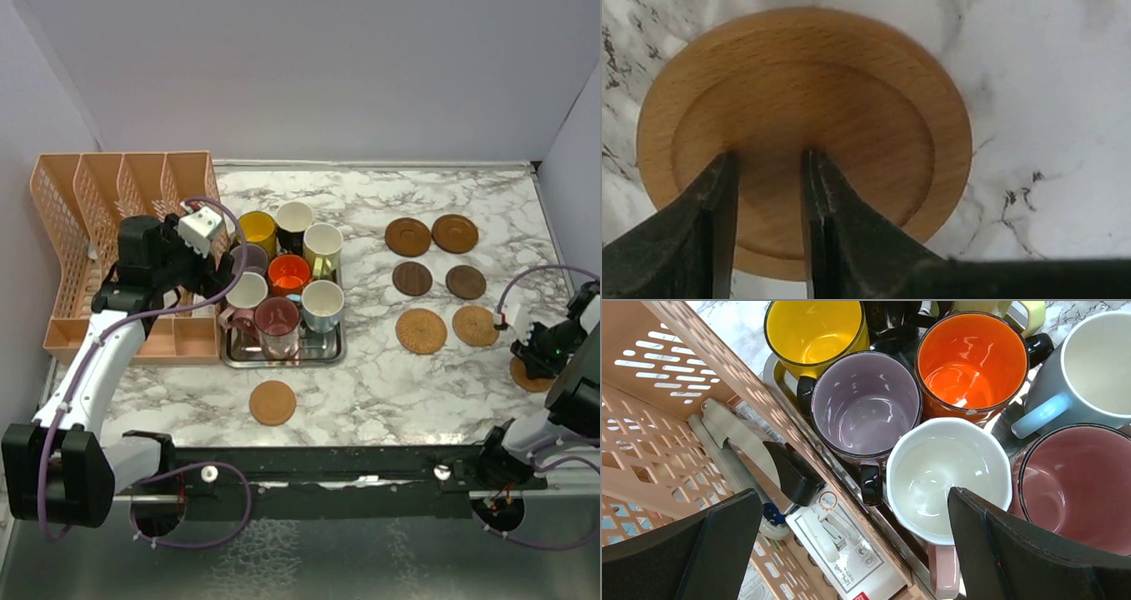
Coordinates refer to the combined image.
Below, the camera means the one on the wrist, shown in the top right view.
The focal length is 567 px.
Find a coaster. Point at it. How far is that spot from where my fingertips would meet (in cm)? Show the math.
Where the fingertips would meet: at (769, 159), depth ≈ 14.9 cm
Coaster: at (807, 88), depth ≈ 14.1 cm
Forward = object depth − fingertip depth = 14.1 − 14.9 = -0.8 cm
Right of the fingertips ≈ 1.0 cm
Down from the fingertips ≈ -1.9 cm
Straight-line distance = √(forward² + right² + down²) = √((-0.8)² + 1.0² + (-1.9)²) = 2.3 cm
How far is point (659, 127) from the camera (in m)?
0.15
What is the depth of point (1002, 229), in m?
0.17
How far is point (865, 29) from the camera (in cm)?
13.4
